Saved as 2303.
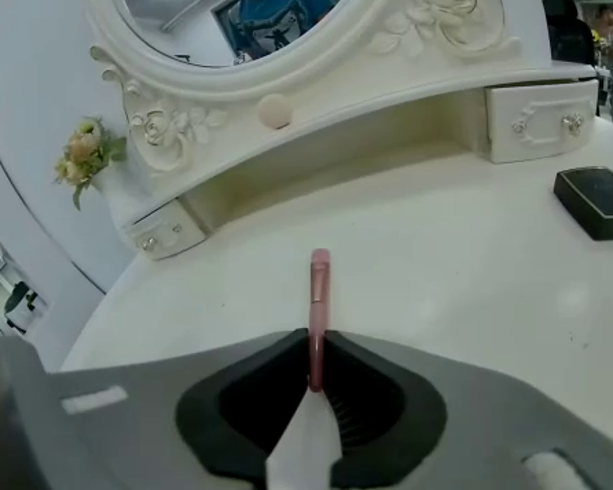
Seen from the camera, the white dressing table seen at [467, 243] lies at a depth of 11.8cm.
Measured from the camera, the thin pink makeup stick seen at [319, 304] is 13.1cm away.
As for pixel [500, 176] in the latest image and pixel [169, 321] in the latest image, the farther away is pixel [169, 321] in the latest image.
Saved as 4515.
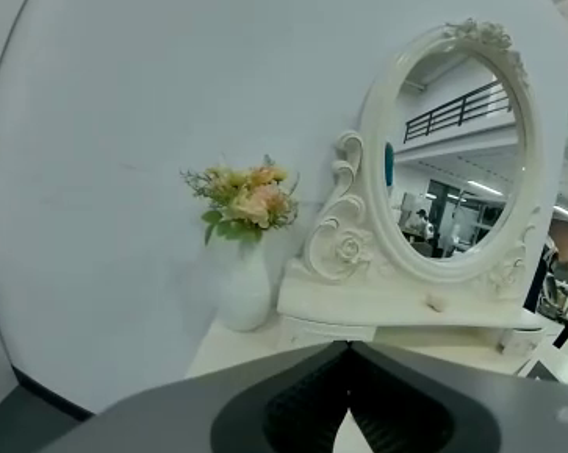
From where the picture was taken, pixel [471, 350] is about 41.6cm away.
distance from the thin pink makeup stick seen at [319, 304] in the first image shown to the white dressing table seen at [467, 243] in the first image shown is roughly 10.8cm
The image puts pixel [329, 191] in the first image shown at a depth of 25.5cm.
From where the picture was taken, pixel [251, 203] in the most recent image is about 38.9cm away.
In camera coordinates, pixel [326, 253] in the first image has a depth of 17.0cm.
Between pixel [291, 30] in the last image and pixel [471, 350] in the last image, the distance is 86.5cm.
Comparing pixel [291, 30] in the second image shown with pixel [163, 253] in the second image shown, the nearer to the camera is pixel [291, 30] in the second image shown.
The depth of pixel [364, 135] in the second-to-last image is 27.2cm.
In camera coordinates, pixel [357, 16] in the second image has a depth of 41.9cm.
